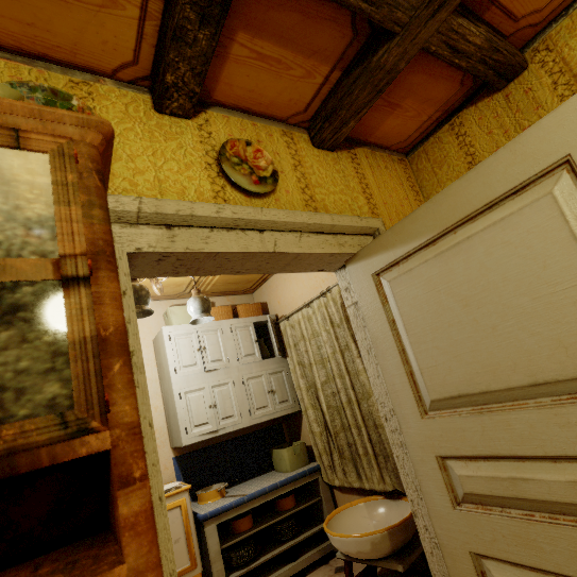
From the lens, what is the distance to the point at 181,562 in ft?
8.05

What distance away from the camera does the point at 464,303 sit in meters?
1.29

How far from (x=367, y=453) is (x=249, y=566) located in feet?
4.50

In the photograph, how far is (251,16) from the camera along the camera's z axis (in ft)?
4.47

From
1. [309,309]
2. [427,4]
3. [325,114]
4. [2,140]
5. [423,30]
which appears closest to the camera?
[2,140]

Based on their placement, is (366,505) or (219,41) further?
(366,505)

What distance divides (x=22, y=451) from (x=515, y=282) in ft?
4.44

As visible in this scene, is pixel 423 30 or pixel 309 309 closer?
pixel 423 30

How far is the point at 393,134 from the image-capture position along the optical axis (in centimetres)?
225

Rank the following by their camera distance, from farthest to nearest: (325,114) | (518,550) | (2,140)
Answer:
1. (325,114)
2. (518,550)
3. (2,140)

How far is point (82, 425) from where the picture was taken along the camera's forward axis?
539mm

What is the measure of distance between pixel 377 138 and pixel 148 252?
1.71 meters

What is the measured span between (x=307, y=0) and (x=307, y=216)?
2.63ft

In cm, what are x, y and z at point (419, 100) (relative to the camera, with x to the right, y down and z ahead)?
(75, -107, 203)

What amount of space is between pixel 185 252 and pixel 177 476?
2.88 metres

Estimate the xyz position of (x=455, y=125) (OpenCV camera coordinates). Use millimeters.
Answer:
(1035, -1003, 2183)

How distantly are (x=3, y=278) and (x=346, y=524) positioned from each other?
2.94 m

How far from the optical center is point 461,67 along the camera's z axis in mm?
1732

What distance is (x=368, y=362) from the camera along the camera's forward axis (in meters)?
1.75

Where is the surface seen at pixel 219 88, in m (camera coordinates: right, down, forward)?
(-0.32, -0.91, 1.61)

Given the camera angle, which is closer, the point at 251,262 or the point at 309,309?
the point at 251,262

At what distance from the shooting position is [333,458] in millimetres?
3147

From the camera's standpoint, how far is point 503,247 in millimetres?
1174
